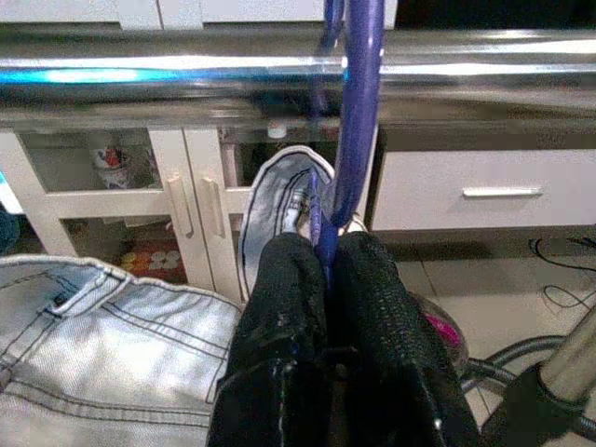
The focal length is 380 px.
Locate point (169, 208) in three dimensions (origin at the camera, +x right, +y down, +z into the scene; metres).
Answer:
(-0.257, -0.023, 0.762)

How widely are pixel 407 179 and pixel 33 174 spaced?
0.704 m

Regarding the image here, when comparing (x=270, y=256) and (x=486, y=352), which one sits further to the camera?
(x=486, y=352)

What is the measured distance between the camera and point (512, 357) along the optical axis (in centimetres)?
87.0

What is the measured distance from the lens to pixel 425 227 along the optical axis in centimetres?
75.5

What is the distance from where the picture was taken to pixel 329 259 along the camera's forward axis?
0.268 feet

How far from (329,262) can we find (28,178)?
0.829 m

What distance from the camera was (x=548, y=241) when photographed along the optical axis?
1157 mm

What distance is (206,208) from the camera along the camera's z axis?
756 mm

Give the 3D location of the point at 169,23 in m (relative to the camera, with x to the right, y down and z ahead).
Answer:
(-0.179, -0.277, 0.529)

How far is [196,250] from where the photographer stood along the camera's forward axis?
2.671ft

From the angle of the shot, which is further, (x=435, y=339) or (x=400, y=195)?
(x=400, y=195)

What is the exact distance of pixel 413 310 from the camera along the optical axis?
64 millimetres

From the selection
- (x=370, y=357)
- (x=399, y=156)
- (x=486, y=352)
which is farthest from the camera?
(x=486, y=352)

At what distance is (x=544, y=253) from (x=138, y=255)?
1.155 metres

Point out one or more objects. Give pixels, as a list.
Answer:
- rail (187, 70)
- purple hanger (358, 122)

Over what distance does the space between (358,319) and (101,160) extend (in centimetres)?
82.7

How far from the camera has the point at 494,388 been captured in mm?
842
